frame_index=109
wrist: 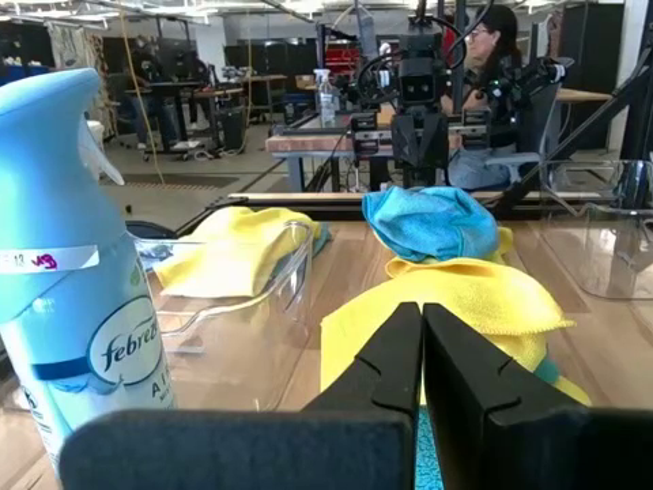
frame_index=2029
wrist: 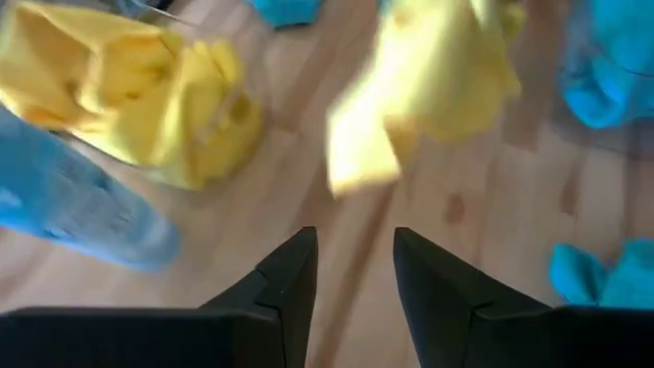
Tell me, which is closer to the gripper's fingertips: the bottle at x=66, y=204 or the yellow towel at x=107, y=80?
the bottle

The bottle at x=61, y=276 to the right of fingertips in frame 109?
no

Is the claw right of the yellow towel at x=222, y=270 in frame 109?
yes

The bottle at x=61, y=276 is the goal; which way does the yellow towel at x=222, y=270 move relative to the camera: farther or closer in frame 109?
closer

